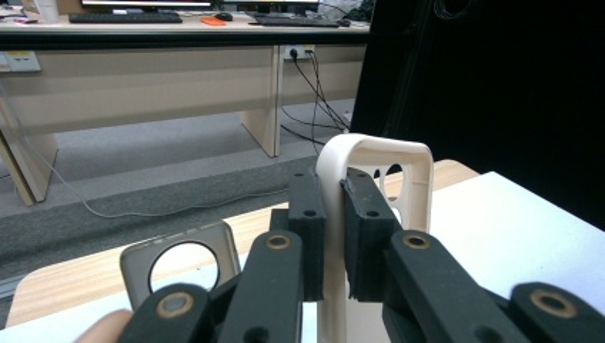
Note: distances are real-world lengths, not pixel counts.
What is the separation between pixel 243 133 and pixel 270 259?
85.88 inches

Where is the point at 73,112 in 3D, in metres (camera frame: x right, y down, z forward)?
(-1.006, -0.263, 1.351)

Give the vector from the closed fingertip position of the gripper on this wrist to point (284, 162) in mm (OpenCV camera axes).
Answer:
(-117, -67, 1786)

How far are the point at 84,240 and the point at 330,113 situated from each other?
153.8 cm

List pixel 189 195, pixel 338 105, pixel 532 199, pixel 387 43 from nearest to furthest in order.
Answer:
pixel 532 199 < pixel 387 43 < pixel 189 195 < pixel 338 105

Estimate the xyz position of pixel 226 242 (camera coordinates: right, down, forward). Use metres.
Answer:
(-0.060, 0.055, 0.243)

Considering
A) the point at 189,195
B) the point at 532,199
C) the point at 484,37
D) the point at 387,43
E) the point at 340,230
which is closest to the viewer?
the point at 340,230

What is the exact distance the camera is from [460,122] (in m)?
1.266

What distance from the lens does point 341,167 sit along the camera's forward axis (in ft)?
0.348

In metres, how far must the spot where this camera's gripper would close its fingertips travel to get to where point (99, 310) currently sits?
0.348

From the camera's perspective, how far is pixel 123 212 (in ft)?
4.744

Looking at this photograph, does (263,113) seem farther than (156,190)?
Yes

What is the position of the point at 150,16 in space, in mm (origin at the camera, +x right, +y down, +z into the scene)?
(-726, -744, 1471)

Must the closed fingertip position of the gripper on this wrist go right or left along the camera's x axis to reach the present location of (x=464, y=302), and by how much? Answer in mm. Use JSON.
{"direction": "right", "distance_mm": 18}

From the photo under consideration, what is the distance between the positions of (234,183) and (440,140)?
3.447 feet

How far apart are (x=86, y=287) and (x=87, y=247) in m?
1.091

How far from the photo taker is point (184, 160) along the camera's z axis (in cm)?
185.3

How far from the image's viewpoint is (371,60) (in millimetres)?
1421

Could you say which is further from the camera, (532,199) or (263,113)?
(263,113)

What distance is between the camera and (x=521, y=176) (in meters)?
1.092

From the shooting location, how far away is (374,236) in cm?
7.8

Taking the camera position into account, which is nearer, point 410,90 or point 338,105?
point 410,90

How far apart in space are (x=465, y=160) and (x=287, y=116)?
1393mm

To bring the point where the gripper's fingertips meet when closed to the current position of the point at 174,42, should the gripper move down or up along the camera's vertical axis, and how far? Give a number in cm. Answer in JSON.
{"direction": "up", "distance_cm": 41.2}

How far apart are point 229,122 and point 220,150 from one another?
0.425 meters

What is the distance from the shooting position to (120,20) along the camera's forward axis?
1.347 m

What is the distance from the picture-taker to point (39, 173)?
1.508 meters
